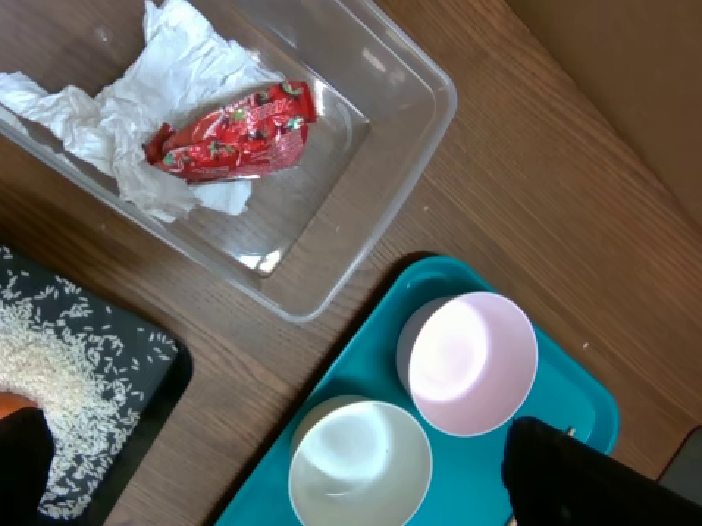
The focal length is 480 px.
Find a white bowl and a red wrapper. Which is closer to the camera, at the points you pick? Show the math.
White bowl: pixel (360, 456), depth ≈ 40.8 cm
Red wrapper: pixel (243, 141), depth ≈ 31.0 cm
Comparison: 31.0 < 40.8
Closer: red wrapper
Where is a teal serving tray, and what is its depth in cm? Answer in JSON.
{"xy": [569, 401], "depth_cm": 47.2}
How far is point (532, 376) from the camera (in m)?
0.399
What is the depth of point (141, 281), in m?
0.363
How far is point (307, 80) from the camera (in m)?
0.374
